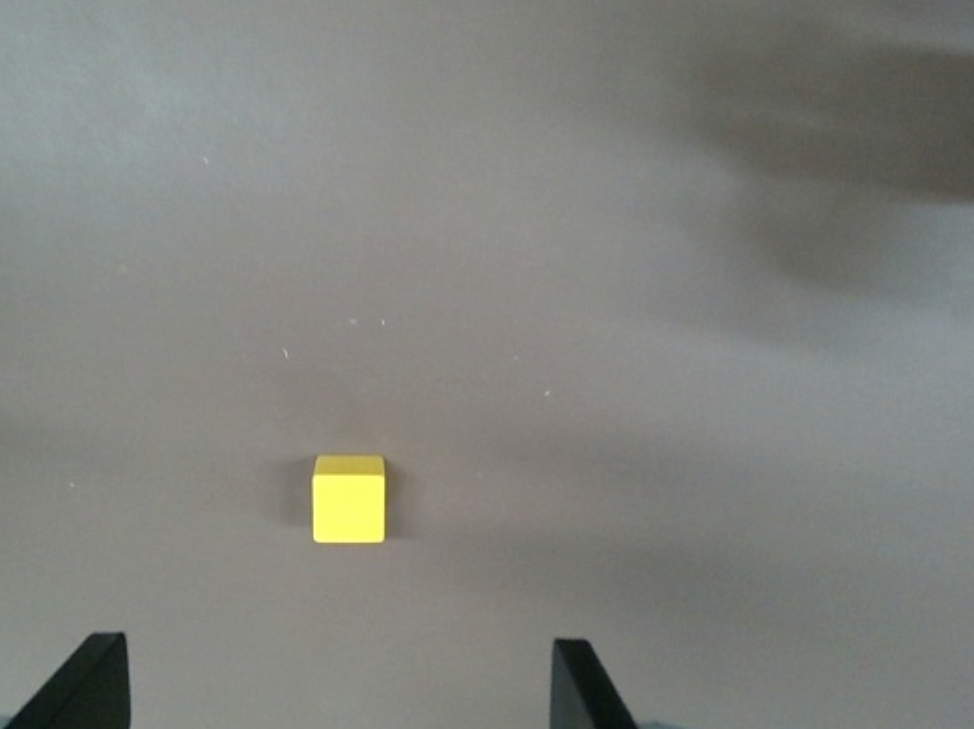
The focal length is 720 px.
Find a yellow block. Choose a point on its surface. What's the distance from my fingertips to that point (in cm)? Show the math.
Where the fingertips would meet: pixel (347, 657), depth ≈ 16.4 cm
Yellow block: pixel (346, 483), depth ≈ 49.8 cm
Forward = object depth - fingertip depth = 49.8 - 16.4 = 33.4 cm
Right of the fingertips ≈ -2.3 cm
Down from the fingertips ≈ 0.2 cm
Total distance = sqrt(forward^2 + right^2 + down^2) = sqrt(33.4^2 + (-2.3)^2 + 0.2^2) = 33.5 cm
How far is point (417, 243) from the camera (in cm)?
50.4
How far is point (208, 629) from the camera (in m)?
0.571
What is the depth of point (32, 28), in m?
0.472
